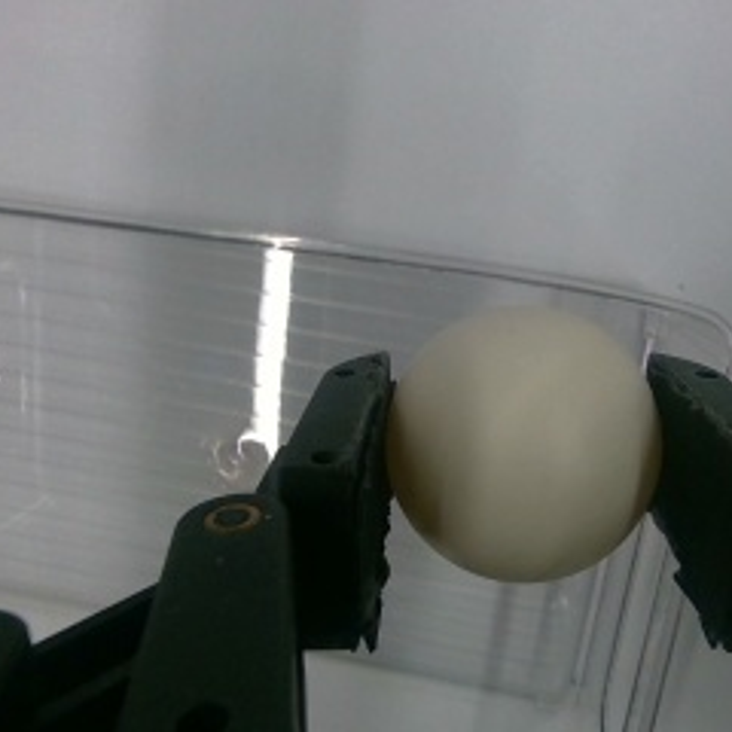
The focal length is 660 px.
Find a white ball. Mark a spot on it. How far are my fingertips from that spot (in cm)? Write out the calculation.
Where the fingertips would meet: pixel (520, 404), depth: about 11.2 cm
White ball: pixel (526, 443), depth: about 7.5 cm
Ahead = object depth - fingertip depth = 7.5 - 11.2 = -3.7 cm
Right of the fingertips: about -0.3 cm
Down from the fingertips: about 0.2 cm
Straight-line distance = sqrt(ahead^2 + right^2 + down^2) = sqrt((-3.7)^2 + (-0.3)^2 + 0.2^2) = 3.7 cm
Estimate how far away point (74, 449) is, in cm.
23.2
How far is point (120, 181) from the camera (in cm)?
20.8
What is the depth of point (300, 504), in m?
0.070
